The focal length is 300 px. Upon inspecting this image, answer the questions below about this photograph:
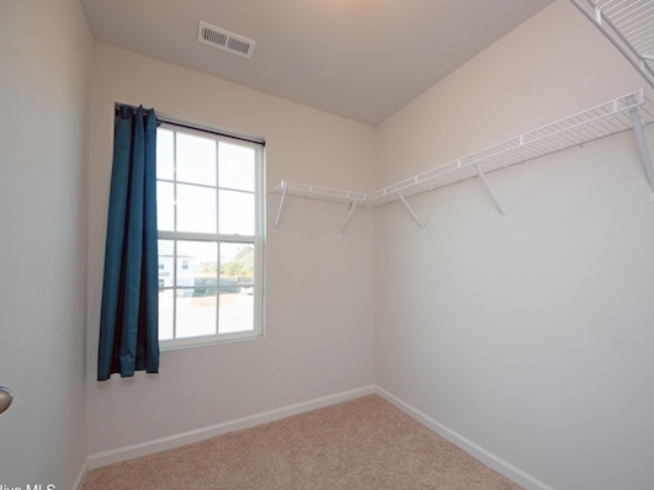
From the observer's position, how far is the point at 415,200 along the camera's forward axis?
2.44m

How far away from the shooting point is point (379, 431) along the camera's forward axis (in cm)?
217

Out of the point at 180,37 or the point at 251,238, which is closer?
the point at 180,37

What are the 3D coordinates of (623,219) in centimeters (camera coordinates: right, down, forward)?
(134, -11, 129)

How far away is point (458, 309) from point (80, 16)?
284 centimetres

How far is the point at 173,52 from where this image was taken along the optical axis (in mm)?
2048

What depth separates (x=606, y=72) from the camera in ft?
4.46

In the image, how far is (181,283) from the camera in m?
2.18

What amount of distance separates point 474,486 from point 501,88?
2.34 m

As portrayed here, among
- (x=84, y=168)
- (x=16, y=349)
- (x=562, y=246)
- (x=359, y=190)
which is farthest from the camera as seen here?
(x=359, y=190)

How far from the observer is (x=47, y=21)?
1.30 metres

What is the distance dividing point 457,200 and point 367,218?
986 millimetres

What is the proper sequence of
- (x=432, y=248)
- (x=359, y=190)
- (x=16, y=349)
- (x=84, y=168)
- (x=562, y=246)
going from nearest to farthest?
1. (x=16, y=349)
2. (x=562, y=246)
3. (x=84, y=168)
4. (x=432, y=248)
5. (x=359, y=190)

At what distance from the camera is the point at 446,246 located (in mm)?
2138

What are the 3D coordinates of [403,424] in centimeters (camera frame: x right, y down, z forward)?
(60, 140, 226)

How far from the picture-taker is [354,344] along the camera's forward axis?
276 cm

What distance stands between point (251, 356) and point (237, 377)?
177 mm

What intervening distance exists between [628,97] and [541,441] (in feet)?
5.45

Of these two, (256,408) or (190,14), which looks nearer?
(190,14)

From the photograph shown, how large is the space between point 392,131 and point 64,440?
3.03m

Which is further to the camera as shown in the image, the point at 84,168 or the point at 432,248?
the point at 432,248

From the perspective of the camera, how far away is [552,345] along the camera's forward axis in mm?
1516

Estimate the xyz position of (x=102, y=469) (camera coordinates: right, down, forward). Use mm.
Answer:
(-1348, 1361, 1817)
